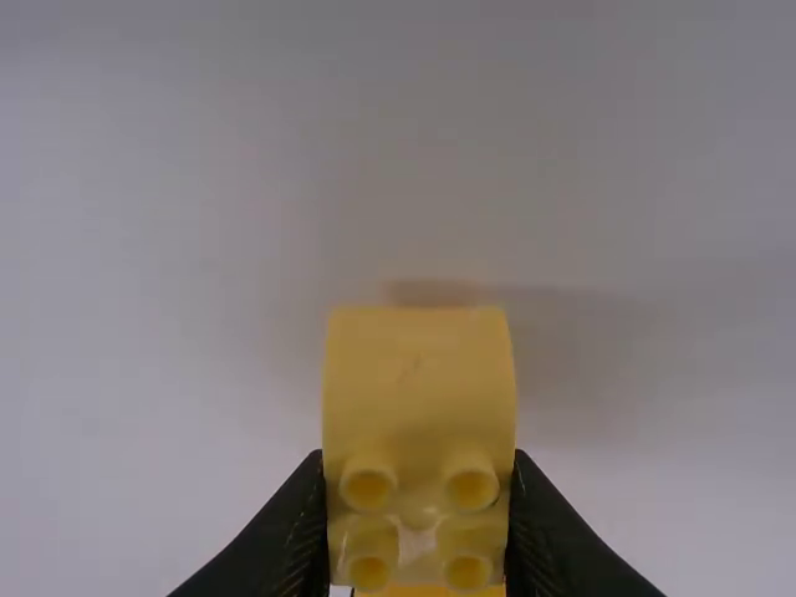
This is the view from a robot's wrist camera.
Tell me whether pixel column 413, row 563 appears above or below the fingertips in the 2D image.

below

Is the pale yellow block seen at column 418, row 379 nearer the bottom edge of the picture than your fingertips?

no

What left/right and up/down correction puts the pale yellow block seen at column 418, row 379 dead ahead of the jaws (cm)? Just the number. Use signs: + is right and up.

[+0.1, +2.6]

